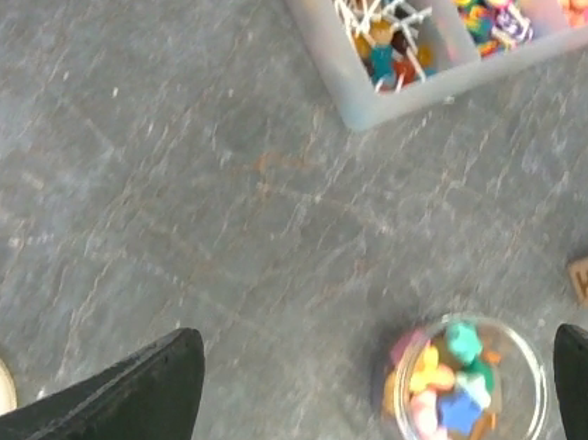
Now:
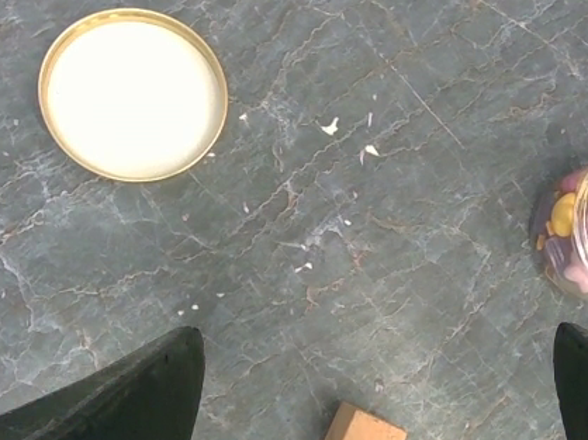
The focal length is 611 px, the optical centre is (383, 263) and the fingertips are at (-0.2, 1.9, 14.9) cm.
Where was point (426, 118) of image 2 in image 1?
[238, 328]
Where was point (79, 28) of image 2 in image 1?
out of view
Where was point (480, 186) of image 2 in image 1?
[311, 378]
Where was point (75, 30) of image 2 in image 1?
out of view
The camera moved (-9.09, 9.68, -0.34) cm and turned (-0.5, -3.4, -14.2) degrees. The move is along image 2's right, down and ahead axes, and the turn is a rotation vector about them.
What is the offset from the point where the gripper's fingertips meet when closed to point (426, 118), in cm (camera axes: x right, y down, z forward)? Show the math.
In image 1: (238, 328)
Lens distortion: small
Without the rotation = (238, 328) rotated by (0.5, 3.4, 14.2) degrees = (265, 289)
Parallax in y = 289 − 118 = 171 px
Pixels from centre = 289 − 263 = 26 px
Depth = (focal length × move down − pixels from centre × move ahead) / parallax = (611 × 9.68 − 26 × (-0.34)) / 171 = (5914.48 − (-8.84)) / 171 = 5923.32 / 171 = 34.6 cm
Right of the camera = (x − centre x) × depth / focal length = (426 − 383) × 34.6 / 611 = 2.4 cm
Down from the camera = (y − centre y) × depth / focal length = (118 − 263) × 34.6 / 611 = -8.2 cm
From the fingertips = (right, down, depth) − fingertips = (2.4, -8.2, 34.6) − (-0.2, 1.9, 14.9) = (2.6, -10.1, 19.7) cm
Between the fingers? no
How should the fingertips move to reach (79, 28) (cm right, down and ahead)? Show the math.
In image 1: out of view, so can't triangulate
Depth ≈ 29.0 cm
Right of the camera ≈ -14.6 cm
Down from the camera ≈ -11.3 cm
From the fingertips = (right, down, depth) − fingertips = (-14.6, -11.3, 29.0) − (-0.2, 1.9, 14.9) = (-14.4, -13.2, 14.1) cm
Between the fingers? no
